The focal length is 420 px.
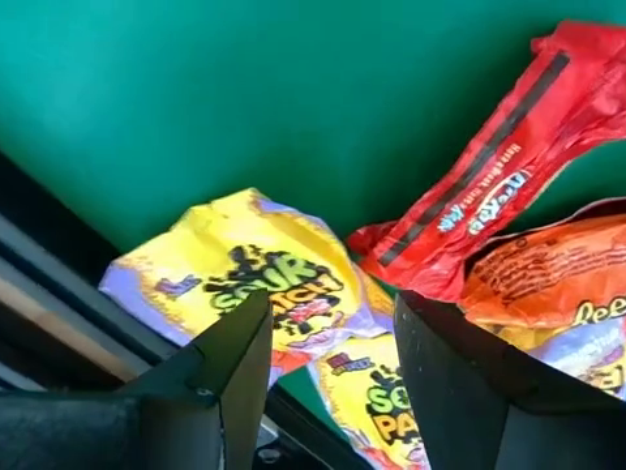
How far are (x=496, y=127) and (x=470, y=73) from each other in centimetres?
1.8

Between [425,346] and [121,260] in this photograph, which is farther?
[121,260]

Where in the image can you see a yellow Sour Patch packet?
(252, 281)

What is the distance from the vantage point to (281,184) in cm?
12.4

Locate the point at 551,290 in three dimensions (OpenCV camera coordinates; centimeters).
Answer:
(7.1, 1.7, 13.0)

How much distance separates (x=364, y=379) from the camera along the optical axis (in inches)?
6.19

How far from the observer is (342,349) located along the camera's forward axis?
15.7 centimetres

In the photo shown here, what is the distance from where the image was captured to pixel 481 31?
104mm

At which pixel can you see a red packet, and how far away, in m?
(526,131), 0.099 m

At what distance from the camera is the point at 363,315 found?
139mm

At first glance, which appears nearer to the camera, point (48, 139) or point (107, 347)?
point (48, 139)

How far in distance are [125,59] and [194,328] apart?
81 mm

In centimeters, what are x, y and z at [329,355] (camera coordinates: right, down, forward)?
(0.6, 4.6, 16.0)

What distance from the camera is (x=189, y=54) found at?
102 mm

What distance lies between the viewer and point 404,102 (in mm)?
112

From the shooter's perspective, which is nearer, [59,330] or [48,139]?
[48,139]

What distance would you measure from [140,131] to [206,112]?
0.019 meters

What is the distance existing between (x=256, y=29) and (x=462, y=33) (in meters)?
0.049

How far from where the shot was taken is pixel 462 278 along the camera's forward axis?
0.410 feet
